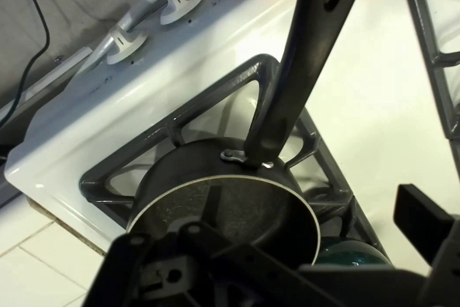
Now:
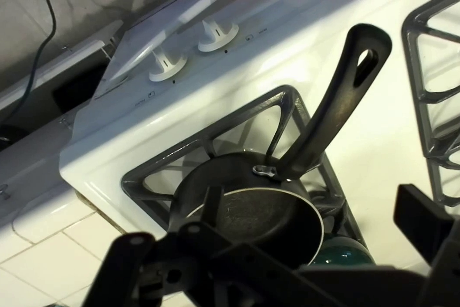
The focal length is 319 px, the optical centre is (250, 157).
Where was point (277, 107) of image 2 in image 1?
[255, 83]
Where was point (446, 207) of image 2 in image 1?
out of view
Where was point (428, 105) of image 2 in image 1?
[445, 71]
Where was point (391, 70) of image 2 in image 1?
[394, 28]
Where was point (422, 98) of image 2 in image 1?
[437, 61]
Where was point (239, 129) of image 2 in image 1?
[216, 116]
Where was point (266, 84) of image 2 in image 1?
[239, 55]
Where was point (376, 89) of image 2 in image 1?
[377, 54]
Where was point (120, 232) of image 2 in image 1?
[84, 243]
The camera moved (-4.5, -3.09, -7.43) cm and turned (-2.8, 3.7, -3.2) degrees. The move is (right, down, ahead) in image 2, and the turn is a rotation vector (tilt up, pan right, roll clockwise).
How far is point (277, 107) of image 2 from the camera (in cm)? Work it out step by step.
In image 1: (255, 83)
Lens distortion: small
Corrected for the turn = (255, 83) rotated by (2.8, -3.7, 3.2) degrees = (239, 66)
Parallax in y = 66 - 107 = -41 px
Pixels from centre = 66 - 157 = -91 px
Depth = (focal length * move down - pixels from centre * move ahead) / parallax = (319 * (-3.09) - (-91) * (-7.43)) / (-41) = (-985.71 - 676.13) / (-41) = -1661.84 / (-41) = 40.5 cm
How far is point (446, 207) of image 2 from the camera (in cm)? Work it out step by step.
In image 1: out of view, so can't triangulate
Depth by eye: about 58.7 cm
